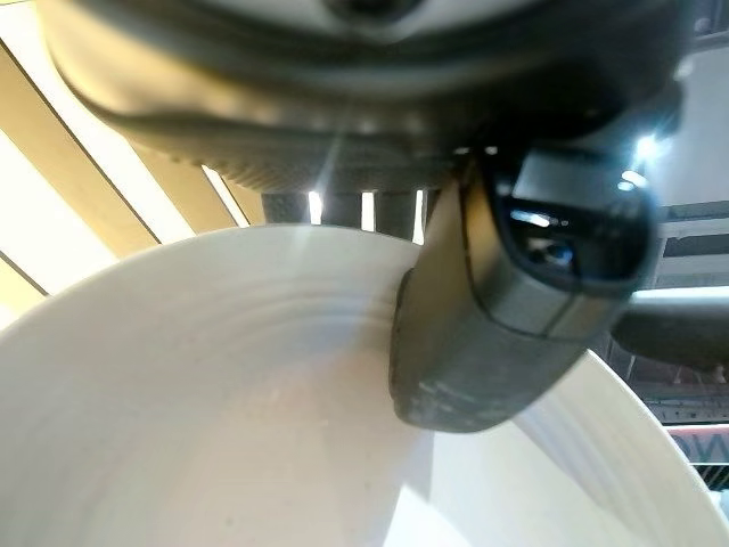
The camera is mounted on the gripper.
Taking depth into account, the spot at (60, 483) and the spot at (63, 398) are 1.8cm apart.
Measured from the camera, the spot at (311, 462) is 9.3cm away.
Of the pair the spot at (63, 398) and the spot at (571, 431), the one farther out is the spot at (571, 431).
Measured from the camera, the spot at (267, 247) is 8.0cm away.
